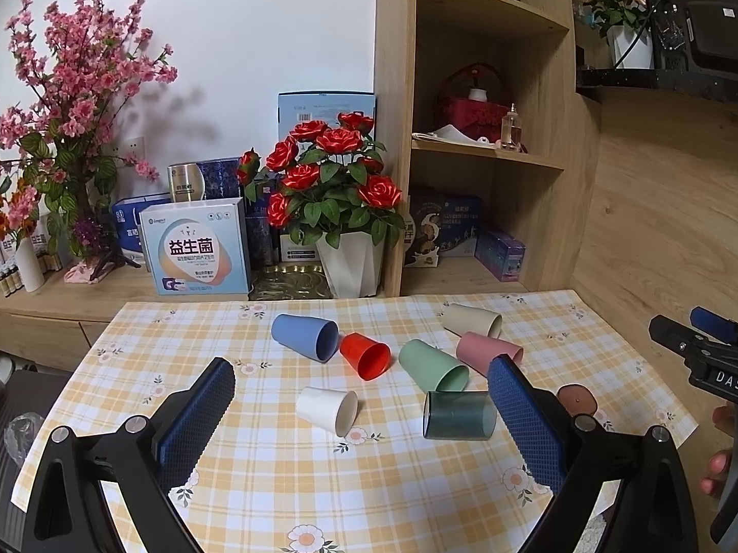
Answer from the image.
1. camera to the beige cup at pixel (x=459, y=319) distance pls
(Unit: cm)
About 56.8 cm.
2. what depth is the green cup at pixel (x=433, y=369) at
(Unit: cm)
About 42.4 cm.
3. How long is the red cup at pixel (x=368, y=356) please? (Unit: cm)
About 8.5 cm.
